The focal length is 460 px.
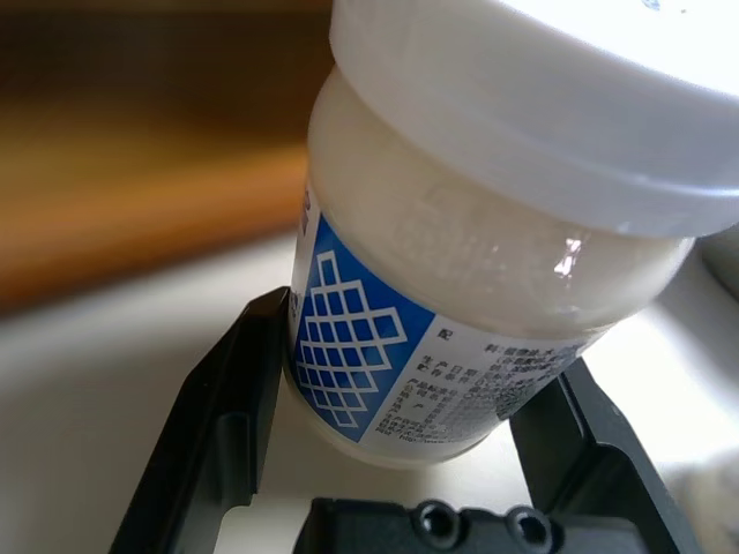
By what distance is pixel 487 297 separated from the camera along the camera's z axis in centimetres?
5.5

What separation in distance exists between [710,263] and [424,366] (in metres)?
0.180

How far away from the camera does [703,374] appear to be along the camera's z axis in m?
0.150

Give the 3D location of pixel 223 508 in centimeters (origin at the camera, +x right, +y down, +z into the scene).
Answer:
(-2.5, 3.9, 7.6)

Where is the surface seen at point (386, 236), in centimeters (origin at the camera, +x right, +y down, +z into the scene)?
(0.2, -0.5, 5.6)

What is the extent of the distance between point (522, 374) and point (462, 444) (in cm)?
2.9

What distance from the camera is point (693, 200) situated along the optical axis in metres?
0.049

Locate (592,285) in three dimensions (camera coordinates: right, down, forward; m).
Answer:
(0.028, 0.001, 0.056)

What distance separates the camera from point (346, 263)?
0.061 metres

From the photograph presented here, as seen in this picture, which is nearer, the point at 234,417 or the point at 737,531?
the point at 234,417

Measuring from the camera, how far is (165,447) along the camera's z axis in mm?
64

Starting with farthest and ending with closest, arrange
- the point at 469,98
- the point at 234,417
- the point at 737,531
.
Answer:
the point at 737,531 > the point at 234,417 > the point at 469,98

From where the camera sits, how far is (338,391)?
78 millimetres

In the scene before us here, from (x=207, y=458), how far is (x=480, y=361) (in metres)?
0.041

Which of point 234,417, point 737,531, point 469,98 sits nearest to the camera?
point 469,98

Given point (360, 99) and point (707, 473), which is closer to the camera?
point (360, 99)

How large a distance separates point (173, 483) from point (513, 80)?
6.4 centimetres

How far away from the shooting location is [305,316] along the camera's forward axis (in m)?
0.076

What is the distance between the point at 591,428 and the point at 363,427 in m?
0.038

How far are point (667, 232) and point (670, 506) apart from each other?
0.135 ft

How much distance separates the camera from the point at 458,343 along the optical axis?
60 millimetres

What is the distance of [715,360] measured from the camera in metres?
0.154

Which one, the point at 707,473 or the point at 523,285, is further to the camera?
the point at 707,473
